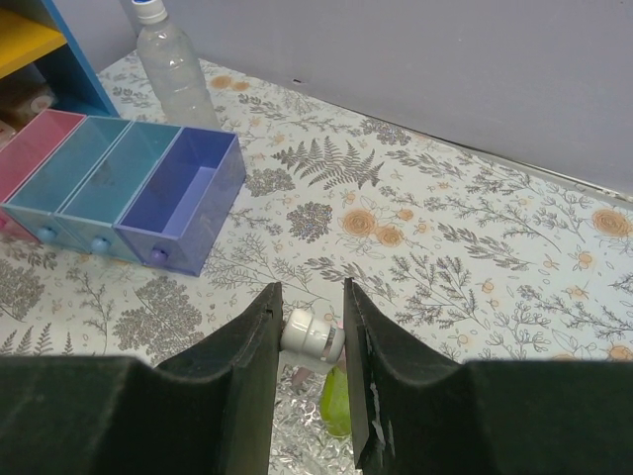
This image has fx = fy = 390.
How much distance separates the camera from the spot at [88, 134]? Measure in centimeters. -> About 52.5 cm.
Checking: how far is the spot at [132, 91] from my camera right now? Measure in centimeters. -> The spot at [132, 91] sits about 67.8 cm away.
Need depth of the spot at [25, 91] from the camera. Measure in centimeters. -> Roughly 57.4 cm from the viewpoint.
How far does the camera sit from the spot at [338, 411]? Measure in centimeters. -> The camera is 22.2 cm from the spot at [338, 411].
